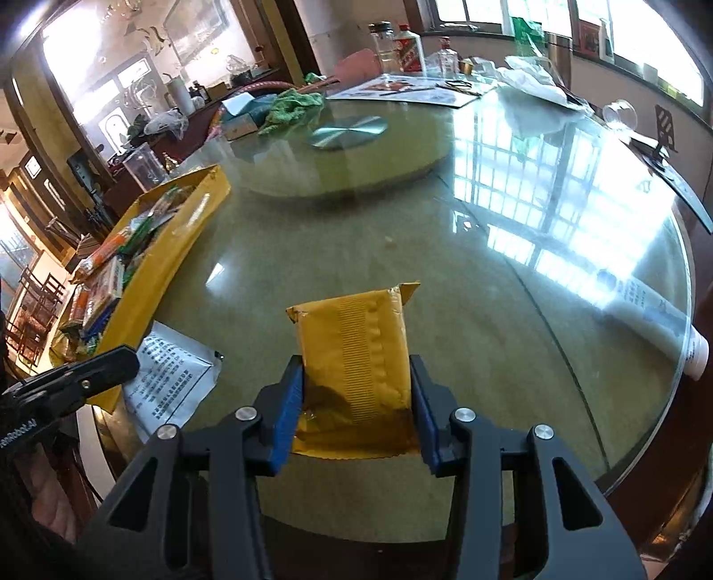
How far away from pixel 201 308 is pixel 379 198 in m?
0.216

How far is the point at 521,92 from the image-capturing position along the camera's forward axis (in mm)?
371

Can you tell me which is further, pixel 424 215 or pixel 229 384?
pixel 424 215

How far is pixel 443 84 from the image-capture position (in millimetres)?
431

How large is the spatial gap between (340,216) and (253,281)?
0.108 metres

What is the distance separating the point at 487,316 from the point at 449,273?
4.6cm

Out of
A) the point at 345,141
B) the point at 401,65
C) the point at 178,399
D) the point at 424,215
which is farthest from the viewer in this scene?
the point at 401,65

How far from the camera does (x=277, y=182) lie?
312 millimetres

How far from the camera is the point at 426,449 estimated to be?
0.237 feet

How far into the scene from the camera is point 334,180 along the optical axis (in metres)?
0.280

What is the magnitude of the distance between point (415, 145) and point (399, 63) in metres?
0.588

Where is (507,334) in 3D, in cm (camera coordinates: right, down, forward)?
(10.4, 2.7, 16.3)

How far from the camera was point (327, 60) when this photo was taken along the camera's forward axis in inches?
55.44

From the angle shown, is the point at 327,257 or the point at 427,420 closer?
the point at 427,420

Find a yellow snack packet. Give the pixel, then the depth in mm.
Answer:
(357, 339), 106 mm

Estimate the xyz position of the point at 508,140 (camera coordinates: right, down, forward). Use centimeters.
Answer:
(20.0, -19.9, 27.2)

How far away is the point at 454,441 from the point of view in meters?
0.068

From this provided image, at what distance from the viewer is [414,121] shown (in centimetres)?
33.5
